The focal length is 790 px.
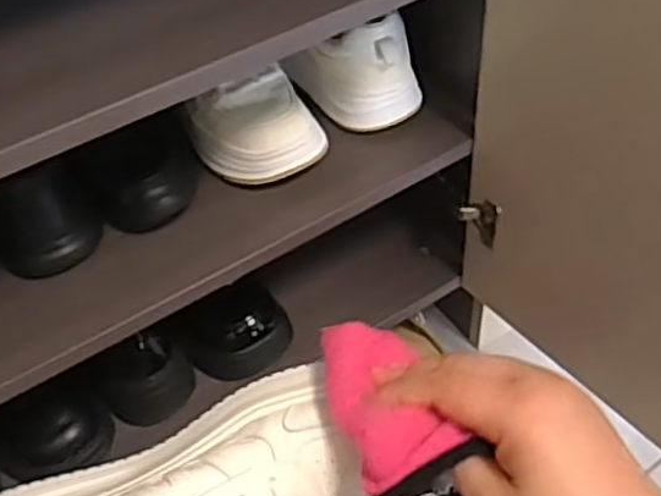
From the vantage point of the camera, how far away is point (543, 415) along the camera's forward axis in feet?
1.069

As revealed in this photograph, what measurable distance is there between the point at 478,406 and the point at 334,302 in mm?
537

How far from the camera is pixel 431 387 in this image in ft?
1.156

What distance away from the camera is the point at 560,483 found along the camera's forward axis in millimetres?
321

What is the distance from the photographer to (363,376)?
387 mm

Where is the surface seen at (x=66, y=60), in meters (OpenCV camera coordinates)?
(-0.220, -0.158, 0.674)

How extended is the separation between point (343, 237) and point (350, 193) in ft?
0.502

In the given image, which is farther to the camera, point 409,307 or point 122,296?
point 409,307

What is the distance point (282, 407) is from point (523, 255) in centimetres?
42.5

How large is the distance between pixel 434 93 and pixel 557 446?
1.610 feet

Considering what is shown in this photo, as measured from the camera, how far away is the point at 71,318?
0.674m

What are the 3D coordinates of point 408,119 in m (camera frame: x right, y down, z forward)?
(0.076, -0.124, 0.754)

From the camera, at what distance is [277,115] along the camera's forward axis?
2.216ft

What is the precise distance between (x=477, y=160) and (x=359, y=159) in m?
0.112

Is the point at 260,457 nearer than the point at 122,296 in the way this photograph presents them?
Yes

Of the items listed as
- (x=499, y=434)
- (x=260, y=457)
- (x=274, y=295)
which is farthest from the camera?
(x=274, y=295)

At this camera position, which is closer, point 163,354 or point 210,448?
point 210,448

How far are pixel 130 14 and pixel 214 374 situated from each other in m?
0.362

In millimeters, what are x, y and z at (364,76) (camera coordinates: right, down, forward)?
(32, -155, 712)

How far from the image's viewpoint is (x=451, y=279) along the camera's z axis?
2.960 ft

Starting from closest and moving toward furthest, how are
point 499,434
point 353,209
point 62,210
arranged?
point 499,434 < point 62,210 < point 353,209

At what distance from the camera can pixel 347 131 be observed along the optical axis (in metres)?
0.748

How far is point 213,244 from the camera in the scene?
70.3 cm
